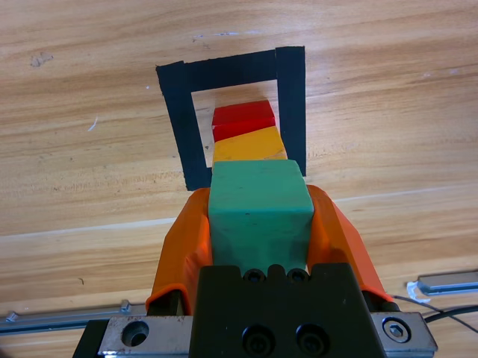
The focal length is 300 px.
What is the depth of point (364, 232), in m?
0.28
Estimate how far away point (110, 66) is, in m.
0.20
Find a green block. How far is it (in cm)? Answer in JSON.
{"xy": [261, 208], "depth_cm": 11.4}
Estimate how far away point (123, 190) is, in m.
0.25
